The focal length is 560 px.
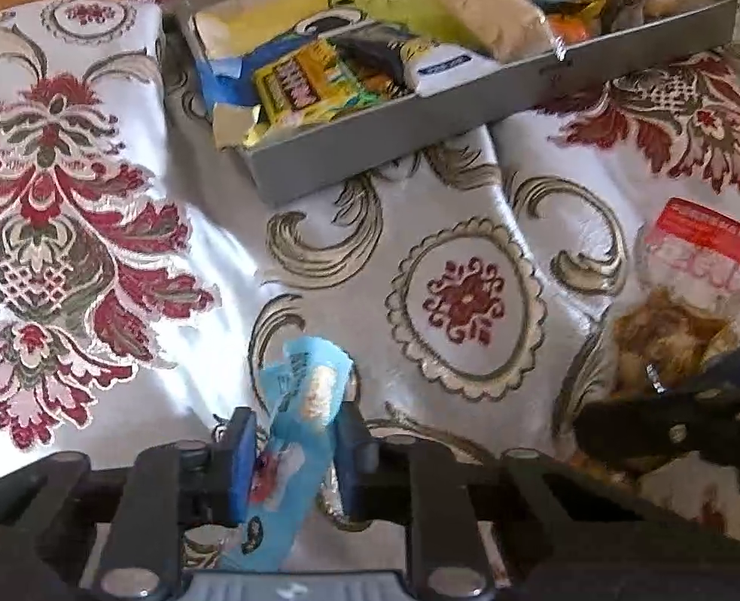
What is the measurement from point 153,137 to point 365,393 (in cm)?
17.3

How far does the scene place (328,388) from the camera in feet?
0.458

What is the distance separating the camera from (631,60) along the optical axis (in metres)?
0.280

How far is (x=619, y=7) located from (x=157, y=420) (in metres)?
0.351

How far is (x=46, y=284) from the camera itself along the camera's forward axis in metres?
0.210

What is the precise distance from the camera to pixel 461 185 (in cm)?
26.7

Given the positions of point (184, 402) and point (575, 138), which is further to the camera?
point (575, 138)

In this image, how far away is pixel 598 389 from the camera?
0.201 m

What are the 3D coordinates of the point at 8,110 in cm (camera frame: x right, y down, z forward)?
(-18.9, -10.2, 23.8)

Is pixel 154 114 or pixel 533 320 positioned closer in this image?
pixel 533 320

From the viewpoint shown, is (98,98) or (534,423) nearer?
(534,423)

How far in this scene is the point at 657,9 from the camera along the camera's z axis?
0.951 feet

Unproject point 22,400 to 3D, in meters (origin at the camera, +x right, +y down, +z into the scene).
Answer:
(-0.132, 0.040, 0.182)

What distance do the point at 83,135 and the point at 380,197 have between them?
155 mm

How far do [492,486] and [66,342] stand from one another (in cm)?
18.1

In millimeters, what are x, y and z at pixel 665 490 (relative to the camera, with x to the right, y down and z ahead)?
(111, 69, 177)

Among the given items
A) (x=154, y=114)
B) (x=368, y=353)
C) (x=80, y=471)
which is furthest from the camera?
(x=154, y=114)

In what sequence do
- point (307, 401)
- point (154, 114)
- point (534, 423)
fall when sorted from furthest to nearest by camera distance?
1. point (154, 114)
2. point (534, 423)
3. point (307, 401)

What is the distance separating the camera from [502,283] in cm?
22.2

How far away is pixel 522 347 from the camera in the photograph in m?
0.205

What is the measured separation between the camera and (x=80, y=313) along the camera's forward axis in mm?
210

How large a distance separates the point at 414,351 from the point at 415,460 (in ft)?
0.390

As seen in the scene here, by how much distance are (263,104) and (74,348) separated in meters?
0.173
